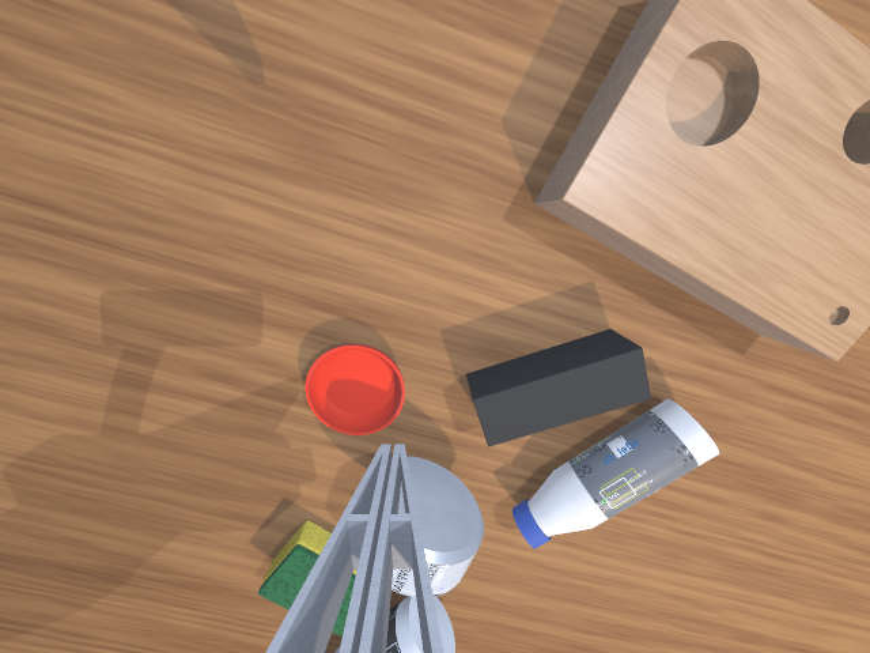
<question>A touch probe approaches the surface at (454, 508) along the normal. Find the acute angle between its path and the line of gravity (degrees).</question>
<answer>90</answer>
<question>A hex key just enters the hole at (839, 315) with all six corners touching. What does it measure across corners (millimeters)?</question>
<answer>11</answer>
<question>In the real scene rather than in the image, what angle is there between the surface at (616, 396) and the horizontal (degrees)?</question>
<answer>0</answer>
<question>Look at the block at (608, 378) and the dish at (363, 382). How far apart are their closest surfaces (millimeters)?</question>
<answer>43</answer>
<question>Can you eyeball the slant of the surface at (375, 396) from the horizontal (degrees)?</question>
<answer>0</answer>
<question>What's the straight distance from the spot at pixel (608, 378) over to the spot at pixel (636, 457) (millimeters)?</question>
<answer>65</answer>
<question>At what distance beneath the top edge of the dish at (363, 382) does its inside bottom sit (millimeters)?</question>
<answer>14</answer>
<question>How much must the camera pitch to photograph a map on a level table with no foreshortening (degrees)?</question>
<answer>17</answer>
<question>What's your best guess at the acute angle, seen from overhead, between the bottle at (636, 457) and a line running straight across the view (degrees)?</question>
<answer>38</answer>
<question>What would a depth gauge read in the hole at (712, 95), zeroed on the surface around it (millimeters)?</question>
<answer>14</answer>
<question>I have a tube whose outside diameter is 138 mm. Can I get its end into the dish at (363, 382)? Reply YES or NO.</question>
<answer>NO</answer>
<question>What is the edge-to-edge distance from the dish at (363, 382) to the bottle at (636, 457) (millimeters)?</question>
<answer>116</answer>
